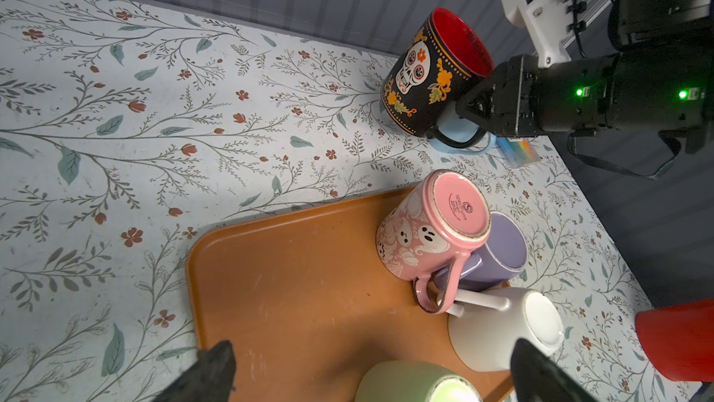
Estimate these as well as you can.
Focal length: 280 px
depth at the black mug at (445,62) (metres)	0.317
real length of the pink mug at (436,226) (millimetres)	131
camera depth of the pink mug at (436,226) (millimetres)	263
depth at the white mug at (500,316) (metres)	0.288
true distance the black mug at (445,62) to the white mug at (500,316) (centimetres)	26.4
